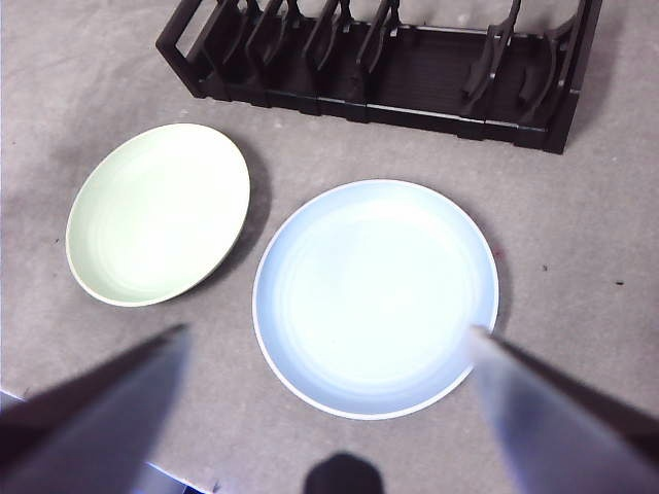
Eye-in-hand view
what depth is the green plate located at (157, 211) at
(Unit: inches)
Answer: It's 19.4 inches away.
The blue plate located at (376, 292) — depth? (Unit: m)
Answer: I'd estimate 0.399 metres.
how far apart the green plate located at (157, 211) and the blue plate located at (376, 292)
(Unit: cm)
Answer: About 25.5 centimetres, straight-line.
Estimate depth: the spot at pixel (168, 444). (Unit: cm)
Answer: Close to 39.2 centimetres.
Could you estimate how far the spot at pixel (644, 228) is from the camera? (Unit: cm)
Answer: Somewhere near 36.6 centimetres.
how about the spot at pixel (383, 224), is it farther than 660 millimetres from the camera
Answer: no
